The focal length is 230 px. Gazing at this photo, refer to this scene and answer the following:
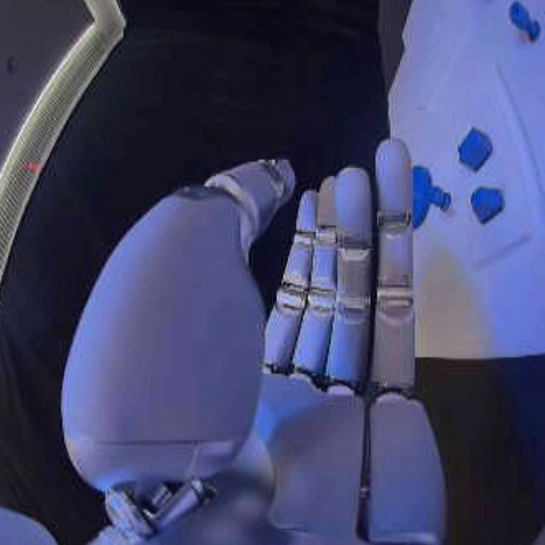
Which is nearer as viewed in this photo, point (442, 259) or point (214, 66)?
point (442, 259)

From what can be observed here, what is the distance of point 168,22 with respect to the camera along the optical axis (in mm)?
1024

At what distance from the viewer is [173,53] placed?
952 millimetres

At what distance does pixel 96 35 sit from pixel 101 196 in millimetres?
1275

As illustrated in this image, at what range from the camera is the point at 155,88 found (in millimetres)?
908

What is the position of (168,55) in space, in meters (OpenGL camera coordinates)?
(-0.589, 1.023, -0.952)

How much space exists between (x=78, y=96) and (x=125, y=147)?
0.786m

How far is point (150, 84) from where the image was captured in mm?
914

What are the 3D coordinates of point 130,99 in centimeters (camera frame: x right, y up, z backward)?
(-77.0, 75.8, -90.5)

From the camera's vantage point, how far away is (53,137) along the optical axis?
85.8 cm

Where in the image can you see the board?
(539, 275)

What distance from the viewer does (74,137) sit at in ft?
2.904

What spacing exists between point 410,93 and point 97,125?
142.5cm

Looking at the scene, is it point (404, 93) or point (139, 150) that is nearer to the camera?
point (404, 93)

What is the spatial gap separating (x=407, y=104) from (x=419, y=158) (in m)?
0.100

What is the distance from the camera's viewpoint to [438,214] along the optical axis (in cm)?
18.7

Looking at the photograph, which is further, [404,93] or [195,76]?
[195,76]

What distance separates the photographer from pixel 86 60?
0.918 meters
